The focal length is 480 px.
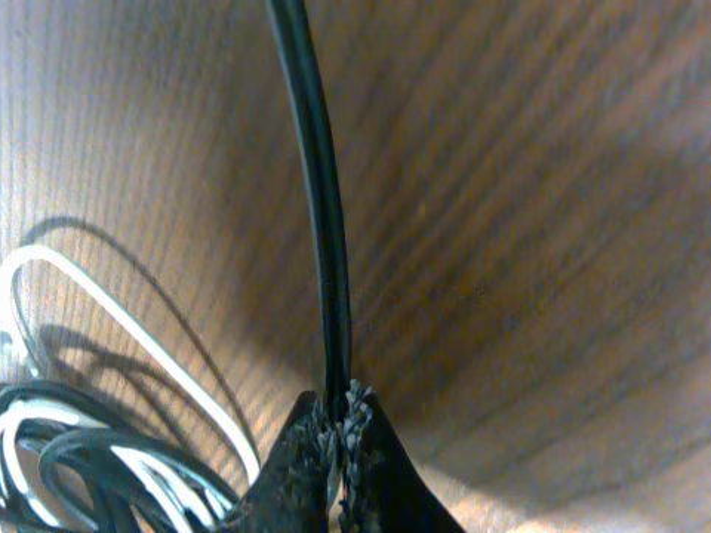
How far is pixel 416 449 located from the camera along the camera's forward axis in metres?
0.093

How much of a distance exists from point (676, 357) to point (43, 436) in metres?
0.169

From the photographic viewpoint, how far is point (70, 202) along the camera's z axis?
0.392 ft

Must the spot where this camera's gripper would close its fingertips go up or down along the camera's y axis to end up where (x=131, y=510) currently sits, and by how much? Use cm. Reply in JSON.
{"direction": "down", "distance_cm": 3.9}

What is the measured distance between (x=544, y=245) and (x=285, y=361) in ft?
0.191

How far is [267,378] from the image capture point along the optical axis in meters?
0.107

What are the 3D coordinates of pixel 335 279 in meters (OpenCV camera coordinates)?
(-0.004, 0.002, 0.085)

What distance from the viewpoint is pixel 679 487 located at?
0.233 ft

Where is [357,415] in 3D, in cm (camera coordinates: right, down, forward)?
(0.0, 2.5, 8.1)

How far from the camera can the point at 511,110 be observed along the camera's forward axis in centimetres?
6.3

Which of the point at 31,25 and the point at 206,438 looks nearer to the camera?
the point at 31,25

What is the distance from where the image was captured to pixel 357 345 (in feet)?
0.296

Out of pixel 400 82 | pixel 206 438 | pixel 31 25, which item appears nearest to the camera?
pixel 400 82

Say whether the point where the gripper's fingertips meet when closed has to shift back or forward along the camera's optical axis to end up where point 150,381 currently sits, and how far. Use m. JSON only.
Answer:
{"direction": "forward", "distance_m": 0.038}

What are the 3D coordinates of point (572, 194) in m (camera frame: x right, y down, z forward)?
(0.028, -0.009, 0.063)

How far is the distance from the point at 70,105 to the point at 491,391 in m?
0.107

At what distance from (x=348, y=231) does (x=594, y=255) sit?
1.45 inches

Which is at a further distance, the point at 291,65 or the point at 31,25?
the point at 31,25

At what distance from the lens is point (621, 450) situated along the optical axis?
0.239 ft

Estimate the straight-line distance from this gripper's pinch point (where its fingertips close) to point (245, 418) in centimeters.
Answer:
3.1

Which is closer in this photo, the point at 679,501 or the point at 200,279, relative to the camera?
the point at 679,501

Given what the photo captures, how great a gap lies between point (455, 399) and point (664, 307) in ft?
0.115

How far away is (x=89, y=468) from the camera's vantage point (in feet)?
0.444

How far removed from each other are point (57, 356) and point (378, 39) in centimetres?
15.2

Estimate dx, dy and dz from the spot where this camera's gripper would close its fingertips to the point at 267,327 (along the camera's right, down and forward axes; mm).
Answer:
(-13, -21, 6)

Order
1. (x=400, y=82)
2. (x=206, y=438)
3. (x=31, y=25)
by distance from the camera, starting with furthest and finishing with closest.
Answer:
(x=206, y=438) > (x=31, y=25) > (x=400, y=82)

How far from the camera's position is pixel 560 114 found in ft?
0.198
